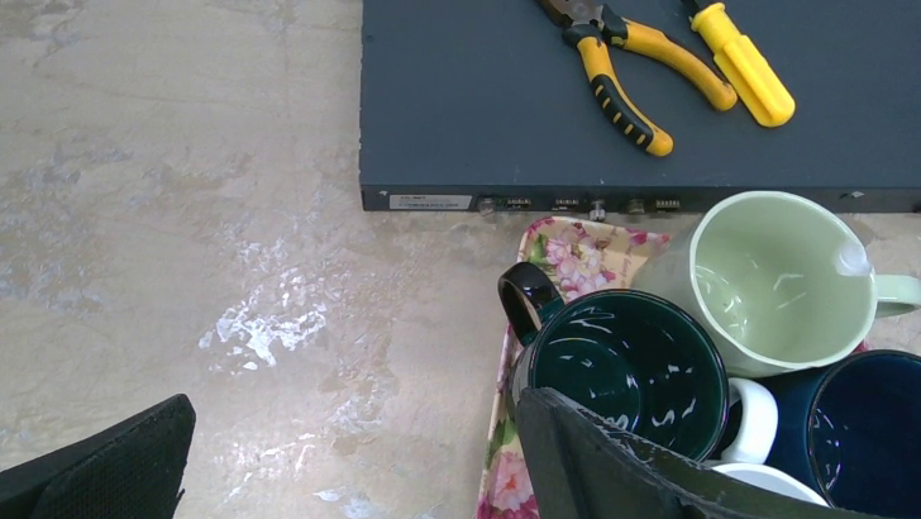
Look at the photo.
Would moving right or moving left take the gripper away from the teal cup near <620, 351>?
Answer: left
To put the tray near <591, 253> at the teal cup near <620, 351>, which way in the frame must it move? Answer with up or down.
Answer: down
Would you say the tray near <591, 253> sits to the right of the claw?
Answer: yes
